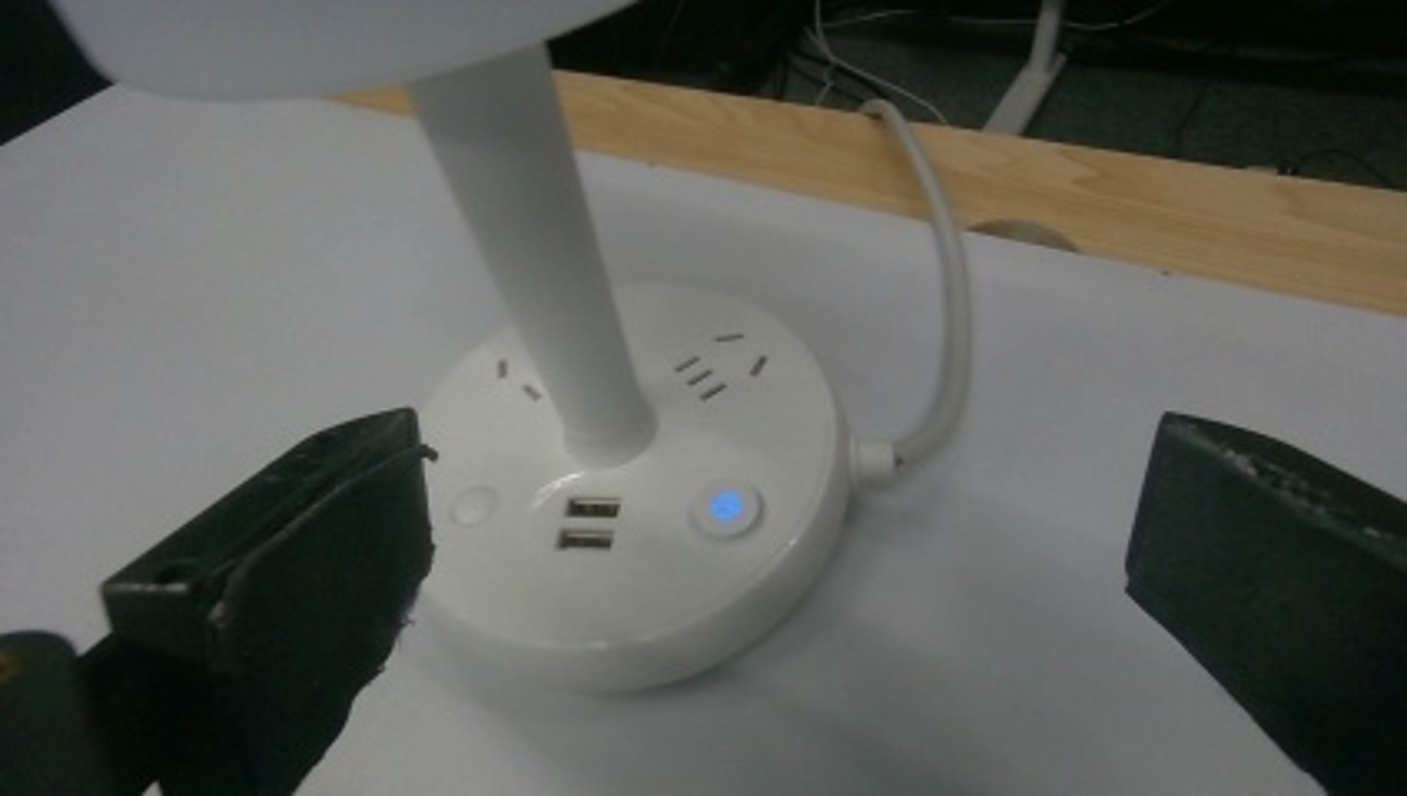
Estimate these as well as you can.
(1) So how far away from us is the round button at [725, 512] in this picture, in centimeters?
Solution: 16.3cm.
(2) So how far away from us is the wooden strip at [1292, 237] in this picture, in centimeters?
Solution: 26.6cm.
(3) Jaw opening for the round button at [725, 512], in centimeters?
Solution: 1.6cm.
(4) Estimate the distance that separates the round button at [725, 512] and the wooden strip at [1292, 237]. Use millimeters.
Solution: 253mm.
